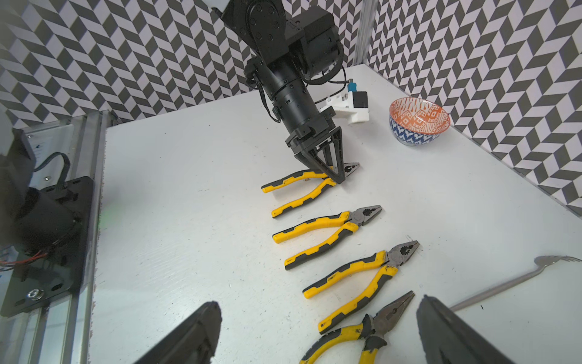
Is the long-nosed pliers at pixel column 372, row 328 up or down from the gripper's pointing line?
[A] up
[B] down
[B]
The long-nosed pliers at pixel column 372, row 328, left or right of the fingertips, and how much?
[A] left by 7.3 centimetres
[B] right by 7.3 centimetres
[B]
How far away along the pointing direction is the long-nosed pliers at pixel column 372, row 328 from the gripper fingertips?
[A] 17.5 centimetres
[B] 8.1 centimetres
[B]
